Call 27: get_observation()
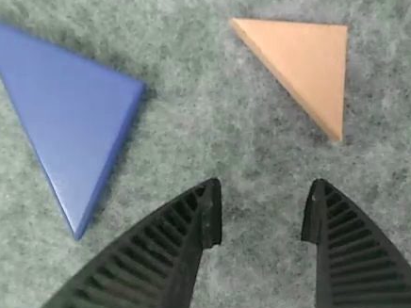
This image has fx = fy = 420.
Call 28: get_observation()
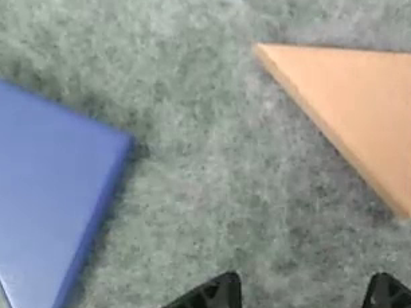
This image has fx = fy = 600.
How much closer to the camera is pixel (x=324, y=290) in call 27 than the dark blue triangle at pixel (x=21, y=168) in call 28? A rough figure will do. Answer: 3 cm
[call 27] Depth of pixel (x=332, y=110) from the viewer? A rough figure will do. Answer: 12 cm
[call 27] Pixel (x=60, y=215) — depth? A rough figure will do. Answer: 13 cm
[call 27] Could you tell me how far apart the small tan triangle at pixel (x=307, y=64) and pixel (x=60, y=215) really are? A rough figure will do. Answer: 8 cm
